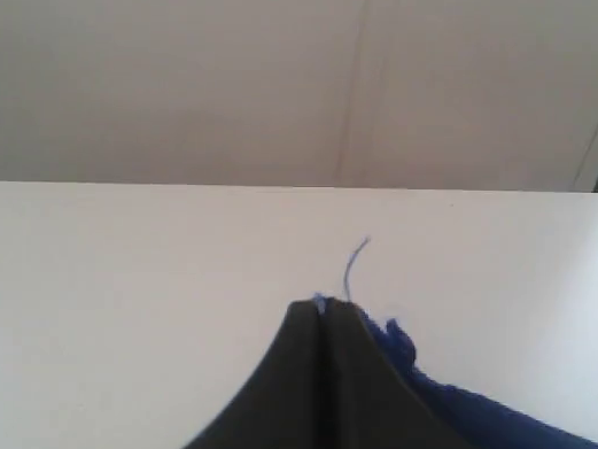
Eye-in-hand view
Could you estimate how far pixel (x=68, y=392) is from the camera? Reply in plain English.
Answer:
The camera sees pixel (x=68, y=392) at a depth of 19.7 inches.
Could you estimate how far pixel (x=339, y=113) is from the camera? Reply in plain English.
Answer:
The camera sees pixel (x=339, y=113) at a depth of 35.2 inches.
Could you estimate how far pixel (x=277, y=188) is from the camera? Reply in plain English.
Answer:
The camera sees pixel (x=277, y=188) at a depth of 31.7 inches.
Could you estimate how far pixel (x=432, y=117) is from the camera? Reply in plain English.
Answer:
The camera sees pixel (x=432, y=117) at a depth of 36.7 inches.
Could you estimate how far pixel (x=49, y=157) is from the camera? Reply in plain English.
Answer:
The camera sees pixel (x=49, y=157) at a depth of 33.3 inches.
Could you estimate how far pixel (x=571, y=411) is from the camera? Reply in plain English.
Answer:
The camera sees pixel (x=571, y=411) at a depth of 20.5 inches.
